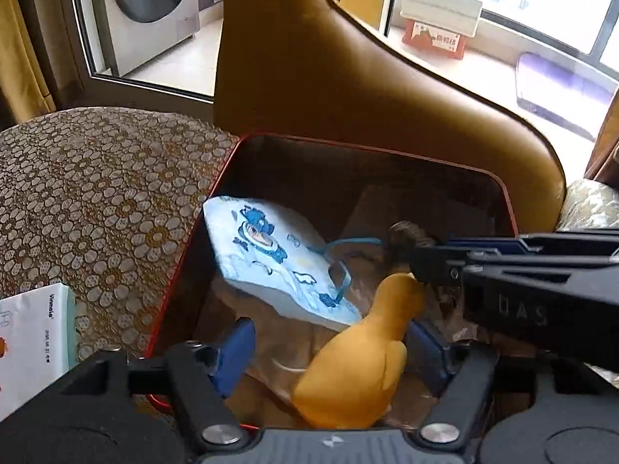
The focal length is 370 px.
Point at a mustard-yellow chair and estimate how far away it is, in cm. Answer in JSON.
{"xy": [336, 79], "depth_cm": 50.6}
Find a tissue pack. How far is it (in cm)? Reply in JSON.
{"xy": [23, 352], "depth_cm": 16.4}
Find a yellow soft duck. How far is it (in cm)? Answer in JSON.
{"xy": [360, 372], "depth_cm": 16.0}
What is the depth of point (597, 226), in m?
0.400
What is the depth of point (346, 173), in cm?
25.1
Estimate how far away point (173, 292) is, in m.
0.167
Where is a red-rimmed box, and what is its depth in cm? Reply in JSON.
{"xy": [468, 190], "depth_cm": 24.5}
